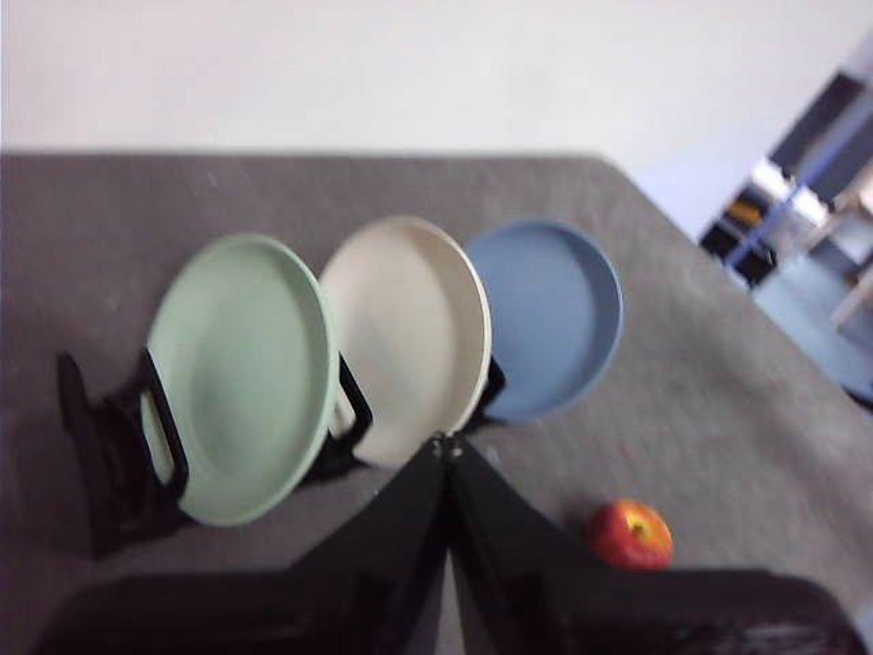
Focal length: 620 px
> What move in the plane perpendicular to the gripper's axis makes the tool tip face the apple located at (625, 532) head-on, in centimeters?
right 14.5 cm / down 26.1 cm
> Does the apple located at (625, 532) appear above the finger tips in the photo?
no
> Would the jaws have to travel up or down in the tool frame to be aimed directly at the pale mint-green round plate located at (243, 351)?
down
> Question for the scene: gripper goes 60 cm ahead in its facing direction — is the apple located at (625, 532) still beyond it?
no
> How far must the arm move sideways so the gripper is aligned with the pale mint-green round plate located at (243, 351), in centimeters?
left 14.8 cm
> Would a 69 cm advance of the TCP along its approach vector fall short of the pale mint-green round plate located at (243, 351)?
no
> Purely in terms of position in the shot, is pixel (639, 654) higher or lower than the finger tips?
lower
